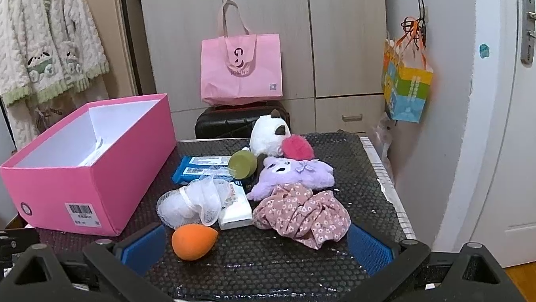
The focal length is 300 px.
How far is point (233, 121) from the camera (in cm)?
108.8
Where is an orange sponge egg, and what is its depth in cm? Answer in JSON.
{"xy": [193, 242], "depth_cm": 30.2}
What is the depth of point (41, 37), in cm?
85.7
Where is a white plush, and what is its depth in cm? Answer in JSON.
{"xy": [270, 132], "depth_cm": 46.9}
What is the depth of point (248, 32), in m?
1.14
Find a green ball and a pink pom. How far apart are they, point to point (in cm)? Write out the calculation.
Green ball: at (243, 164), depth ≈ 41.3 cm
Pink pom: at (296, 148), depth ≈ 44.0 cm
Gap across the image ≈ 8.2 cm
Depth gap = 44.0 - 41.3 = 2.7 cm
Distance = √(gap across the image² + depth gap²) = √(8.2² + 2.7²) = 8.6 cm
